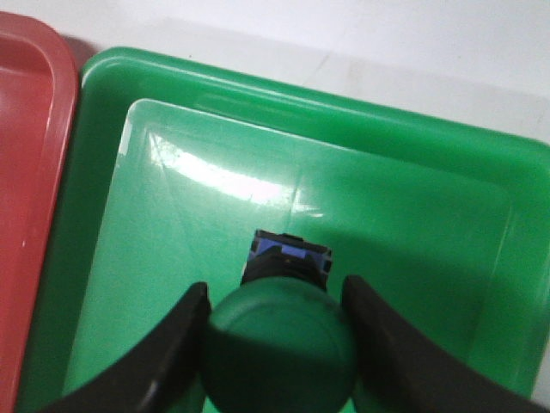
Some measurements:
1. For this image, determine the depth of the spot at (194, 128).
9.4 inches
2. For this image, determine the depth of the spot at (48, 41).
8.7 inches
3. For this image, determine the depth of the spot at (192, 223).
9.5 inches
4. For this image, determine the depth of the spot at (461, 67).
8.6 inches
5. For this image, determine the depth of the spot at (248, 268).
4.9 inches
